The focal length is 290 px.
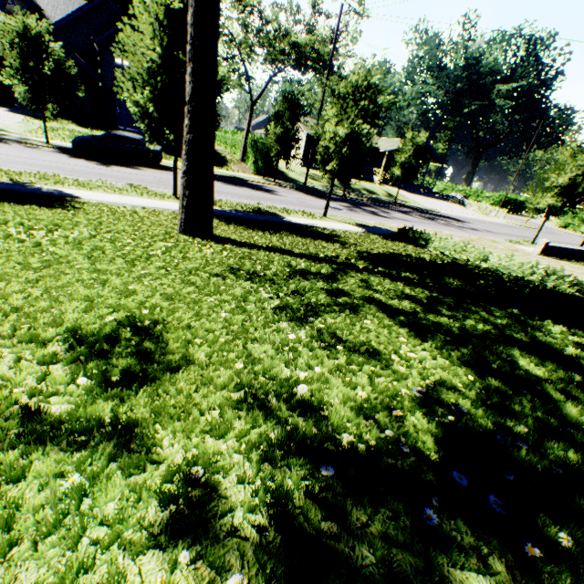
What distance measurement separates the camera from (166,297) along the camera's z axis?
3346 millimetres

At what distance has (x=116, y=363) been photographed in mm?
2215

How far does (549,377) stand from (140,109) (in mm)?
12776

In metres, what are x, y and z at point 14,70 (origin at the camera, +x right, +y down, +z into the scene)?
(-14.99, -11.94, 15.76)

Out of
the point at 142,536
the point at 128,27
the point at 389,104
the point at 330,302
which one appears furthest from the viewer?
the point at 389,104

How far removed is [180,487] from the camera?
4.67ft

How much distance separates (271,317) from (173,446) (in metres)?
1.84

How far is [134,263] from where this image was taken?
448 centimetres

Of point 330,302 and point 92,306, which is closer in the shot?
point 92,306

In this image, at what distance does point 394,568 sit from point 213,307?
8.63 feet

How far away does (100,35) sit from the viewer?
24266mm

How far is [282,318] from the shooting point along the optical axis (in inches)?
135

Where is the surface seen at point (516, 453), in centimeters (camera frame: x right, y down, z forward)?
(154, 111, 201)

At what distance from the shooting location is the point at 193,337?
8.95 feet

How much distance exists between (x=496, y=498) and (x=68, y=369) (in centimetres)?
292

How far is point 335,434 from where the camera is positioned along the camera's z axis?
6.27 feet

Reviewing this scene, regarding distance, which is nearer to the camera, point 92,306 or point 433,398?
point 433,398

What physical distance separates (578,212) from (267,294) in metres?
59.8

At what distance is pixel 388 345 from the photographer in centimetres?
314

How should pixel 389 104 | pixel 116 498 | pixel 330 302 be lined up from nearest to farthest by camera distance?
pixel 116 498
pixel 330 302
pixel 389 104

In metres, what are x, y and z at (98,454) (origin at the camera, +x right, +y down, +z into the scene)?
(-1.00, 0.84, 1.50)

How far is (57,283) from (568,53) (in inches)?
3805

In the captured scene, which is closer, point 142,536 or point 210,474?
point 142,536
